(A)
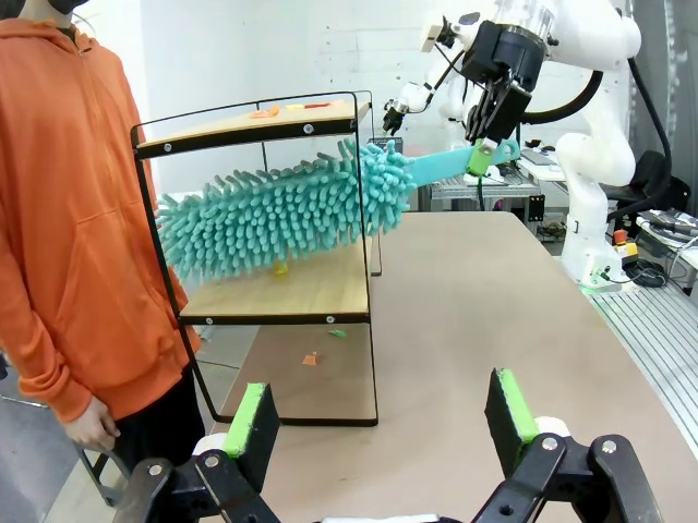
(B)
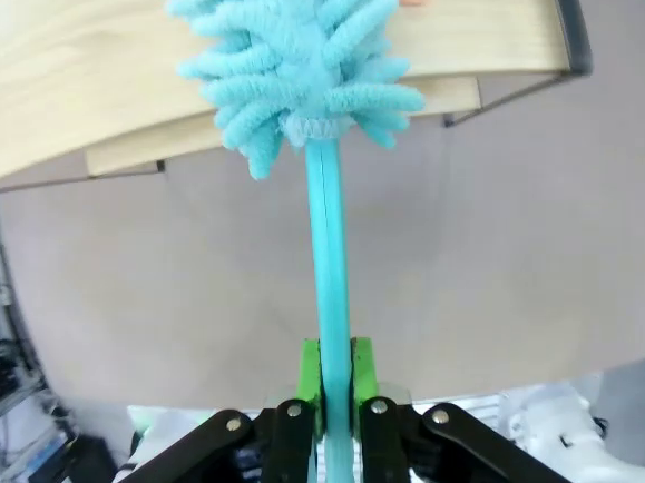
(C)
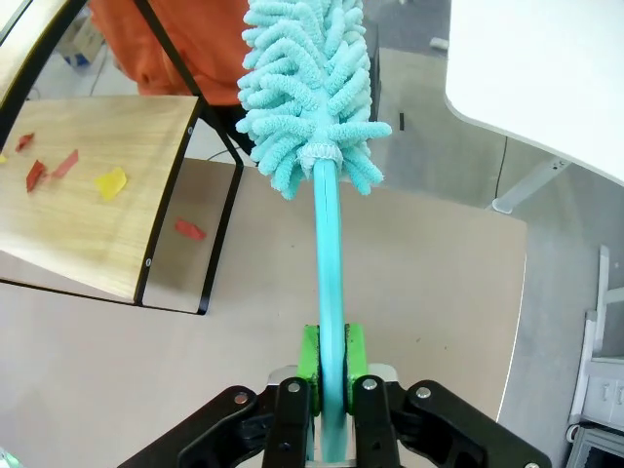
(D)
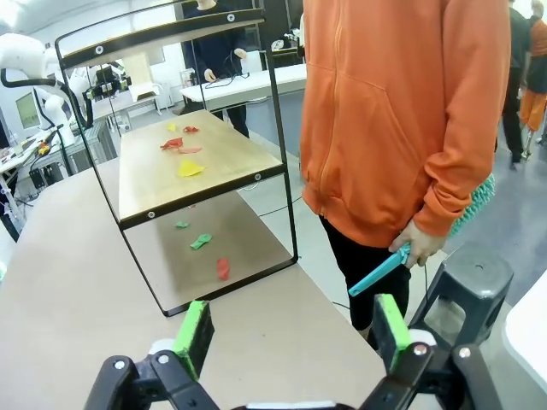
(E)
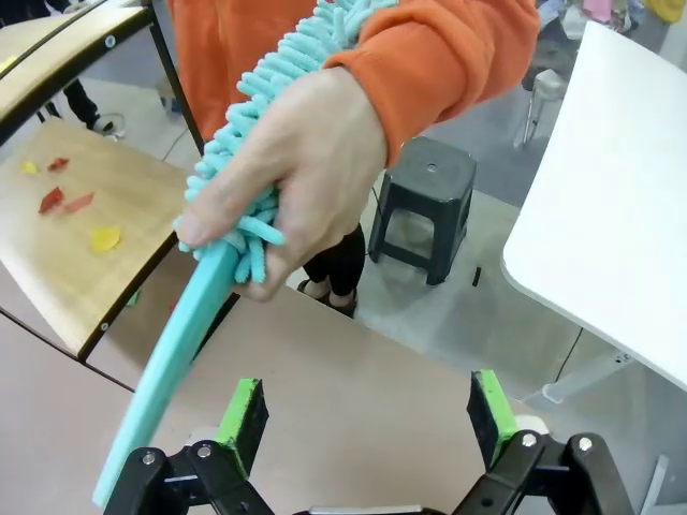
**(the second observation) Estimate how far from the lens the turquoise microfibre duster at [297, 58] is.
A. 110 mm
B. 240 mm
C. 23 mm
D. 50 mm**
A

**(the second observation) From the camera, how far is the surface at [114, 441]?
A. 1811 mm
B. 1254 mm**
A

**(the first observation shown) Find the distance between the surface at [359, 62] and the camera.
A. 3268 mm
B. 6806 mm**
A

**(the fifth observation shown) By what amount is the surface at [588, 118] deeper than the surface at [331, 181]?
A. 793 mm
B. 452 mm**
B

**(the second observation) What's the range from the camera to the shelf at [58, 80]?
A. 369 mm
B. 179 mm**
B

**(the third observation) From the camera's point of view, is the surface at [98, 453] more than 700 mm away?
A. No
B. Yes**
A

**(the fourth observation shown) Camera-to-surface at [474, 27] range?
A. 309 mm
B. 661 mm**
A

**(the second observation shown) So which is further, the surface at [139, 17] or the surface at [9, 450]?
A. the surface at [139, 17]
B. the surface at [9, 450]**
B

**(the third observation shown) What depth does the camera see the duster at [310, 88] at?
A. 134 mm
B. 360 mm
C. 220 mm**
A

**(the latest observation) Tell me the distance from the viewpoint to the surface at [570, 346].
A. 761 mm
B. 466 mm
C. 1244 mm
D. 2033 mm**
C

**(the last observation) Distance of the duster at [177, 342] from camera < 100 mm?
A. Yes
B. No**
B

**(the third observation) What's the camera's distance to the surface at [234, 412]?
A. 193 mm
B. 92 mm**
B

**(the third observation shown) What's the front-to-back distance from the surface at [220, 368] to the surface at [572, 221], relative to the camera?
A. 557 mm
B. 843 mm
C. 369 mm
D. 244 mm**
B

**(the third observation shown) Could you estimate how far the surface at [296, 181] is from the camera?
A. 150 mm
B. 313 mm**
A

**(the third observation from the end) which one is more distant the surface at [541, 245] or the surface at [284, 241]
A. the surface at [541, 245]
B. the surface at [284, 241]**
A

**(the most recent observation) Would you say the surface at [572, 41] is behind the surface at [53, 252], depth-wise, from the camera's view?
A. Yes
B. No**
A

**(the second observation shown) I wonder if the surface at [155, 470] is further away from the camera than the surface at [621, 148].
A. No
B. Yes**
A

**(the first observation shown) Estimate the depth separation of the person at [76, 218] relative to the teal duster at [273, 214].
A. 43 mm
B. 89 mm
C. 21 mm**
B

